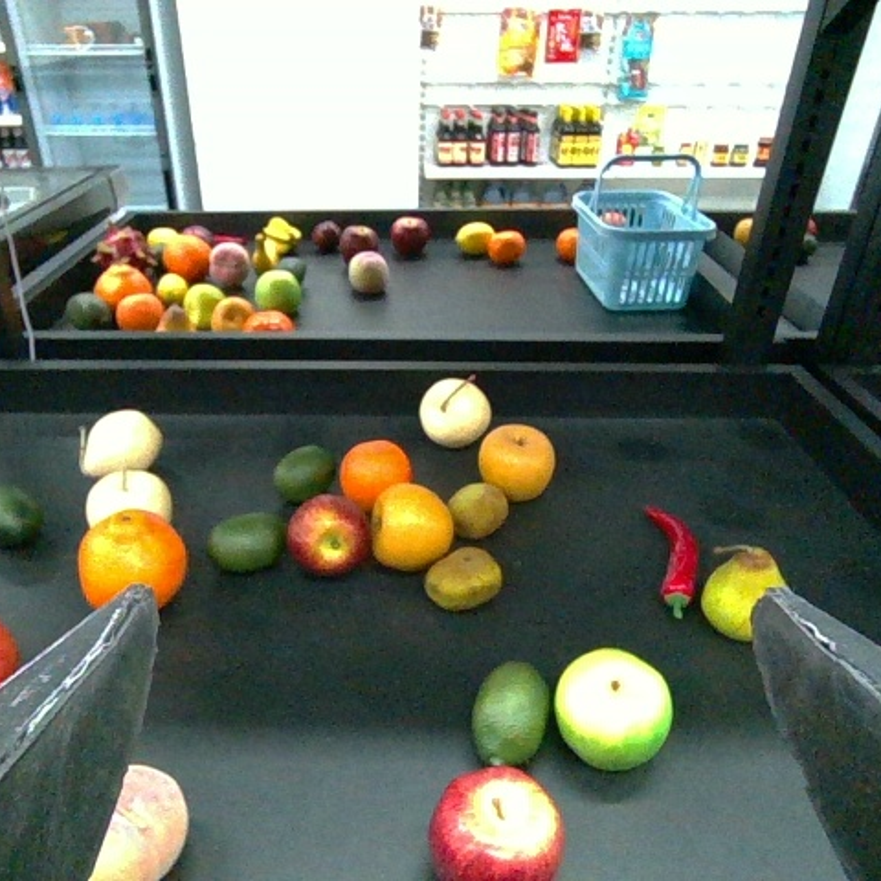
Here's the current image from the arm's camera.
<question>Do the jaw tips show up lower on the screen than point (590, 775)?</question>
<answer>No.</answer>
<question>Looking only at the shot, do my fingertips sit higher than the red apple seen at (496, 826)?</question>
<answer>Yes.</answer>
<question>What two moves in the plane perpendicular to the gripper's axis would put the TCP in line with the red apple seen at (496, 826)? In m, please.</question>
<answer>Right 0.06 m; down 0.34 m.</answer>
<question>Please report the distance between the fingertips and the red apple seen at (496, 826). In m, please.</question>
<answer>0.40 m.</answer>
